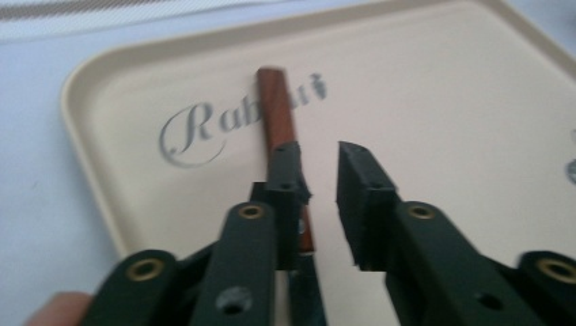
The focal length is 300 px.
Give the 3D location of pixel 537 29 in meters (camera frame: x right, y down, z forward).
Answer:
(0.238, -0.126, 0.277)

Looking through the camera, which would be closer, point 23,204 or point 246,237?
point 246,237

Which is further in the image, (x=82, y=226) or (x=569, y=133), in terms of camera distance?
(x=569, y=133)

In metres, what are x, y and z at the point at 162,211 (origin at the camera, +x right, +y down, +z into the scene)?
(-0.050, 0.020, 0.117)

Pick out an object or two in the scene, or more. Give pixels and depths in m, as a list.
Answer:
- stick (276, 107): 0.150 m

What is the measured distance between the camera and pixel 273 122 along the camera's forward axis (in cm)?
14.5

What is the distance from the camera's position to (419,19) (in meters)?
0.249

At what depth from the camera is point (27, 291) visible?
0.095 meters

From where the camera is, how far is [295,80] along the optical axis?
17.3 centimetres

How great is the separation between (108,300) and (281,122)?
0.109m

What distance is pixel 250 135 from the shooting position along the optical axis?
146mm

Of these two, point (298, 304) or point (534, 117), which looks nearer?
point (298, 304)

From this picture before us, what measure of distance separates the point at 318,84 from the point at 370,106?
3.4 centimetres

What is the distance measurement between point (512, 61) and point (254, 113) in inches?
9.73

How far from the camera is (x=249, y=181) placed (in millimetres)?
134

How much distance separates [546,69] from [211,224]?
323 mm

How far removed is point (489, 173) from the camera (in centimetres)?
17.9

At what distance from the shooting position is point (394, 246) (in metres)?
0.073
